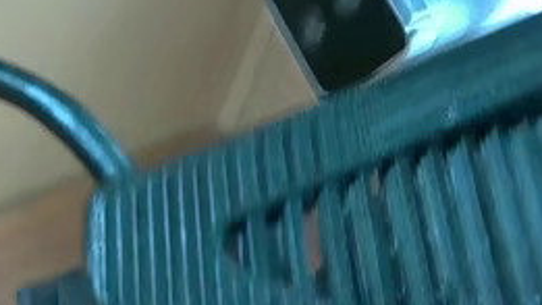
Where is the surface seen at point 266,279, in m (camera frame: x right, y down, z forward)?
(-0.001, 0.015, 0.080)

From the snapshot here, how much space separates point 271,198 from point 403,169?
0.017m

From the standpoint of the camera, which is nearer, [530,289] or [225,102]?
[530,289]

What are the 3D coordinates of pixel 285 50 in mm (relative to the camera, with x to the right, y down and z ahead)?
(18, -146, 972)

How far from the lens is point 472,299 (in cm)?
8.4

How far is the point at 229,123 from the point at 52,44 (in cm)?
43.8

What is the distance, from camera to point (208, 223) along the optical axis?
81mm

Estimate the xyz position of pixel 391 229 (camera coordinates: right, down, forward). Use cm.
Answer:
(1.5, 0.9, 8.6)

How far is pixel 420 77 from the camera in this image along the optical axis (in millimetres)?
88

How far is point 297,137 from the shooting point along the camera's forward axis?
86 millimetres

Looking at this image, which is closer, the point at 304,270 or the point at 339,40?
the point at 304,270

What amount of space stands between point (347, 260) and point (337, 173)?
0.011 m

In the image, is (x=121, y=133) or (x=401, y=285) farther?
(x=121, y=133)

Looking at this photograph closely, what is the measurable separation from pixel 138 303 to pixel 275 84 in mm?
917

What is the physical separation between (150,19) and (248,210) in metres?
0.707

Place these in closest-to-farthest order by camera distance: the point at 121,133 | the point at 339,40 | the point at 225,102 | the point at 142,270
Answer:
the point at 142,270 < the point at 339,40 < the point at 121,133 < the point at 225,102

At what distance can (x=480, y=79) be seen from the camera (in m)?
0.086

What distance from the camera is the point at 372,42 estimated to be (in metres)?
0.164

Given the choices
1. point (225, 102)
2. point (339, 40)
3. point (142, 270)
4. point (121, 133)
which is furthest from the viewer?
point (225, 102)

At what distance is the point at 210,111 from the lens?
101.5 centimetres

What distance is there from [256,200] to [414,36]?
0.084 metres

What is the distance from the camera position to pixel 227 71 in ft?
3.265

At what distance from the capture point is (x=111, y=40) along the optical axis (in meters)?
0.715
